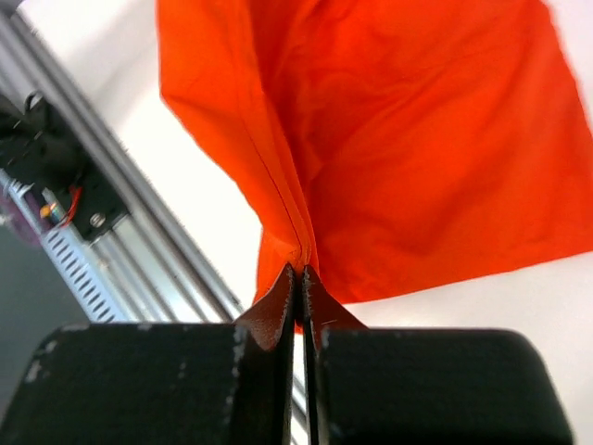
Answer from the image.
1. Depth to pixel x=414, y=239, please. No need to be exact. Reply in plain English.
The picture puts pixel x=414, y=239 at a depth of 377 millimetres.
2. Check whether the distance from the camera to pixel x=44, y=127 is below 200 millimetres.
no
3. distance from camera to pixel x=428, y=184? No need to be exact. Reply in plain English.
Pixel x=428, y=184 is at a depth of 376 millimetres.
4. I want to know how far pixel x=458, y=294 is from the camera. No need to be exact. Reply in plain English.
Looking through the camera, pixel x=458, y=294 is about 369 millimetres away.
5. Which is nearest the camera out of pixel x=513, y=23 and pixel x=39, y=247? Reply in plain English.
Between pixel x=513, y=23 and pixel x=39, y=247, the one closer to the camera is pixel x=513, y=23.
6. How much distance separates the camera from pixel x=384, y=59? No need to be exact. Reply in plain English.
Pixel x=384, y=59 appears at a camera distance of 400 millimetres.
